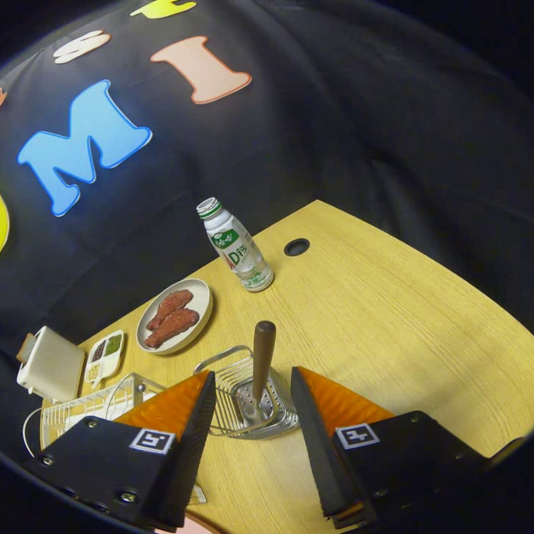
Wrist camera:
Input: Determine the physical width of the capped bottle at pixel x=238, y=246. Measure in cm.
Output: Roughly 5.8 centimetres.
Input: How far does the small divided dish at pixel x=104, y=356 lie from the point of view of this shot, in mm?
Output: Roughly 500 millimetres.
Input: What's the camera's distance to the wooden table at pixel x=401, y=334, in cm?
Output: Roughly 24.5 centimetres.
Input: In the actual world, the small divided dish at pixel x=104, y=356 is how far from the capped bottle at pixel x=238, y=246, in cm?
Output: Roughly 46.8 centimetres.
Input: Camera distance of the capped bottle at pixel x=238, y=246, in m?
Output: Roughly 0.371 metres.
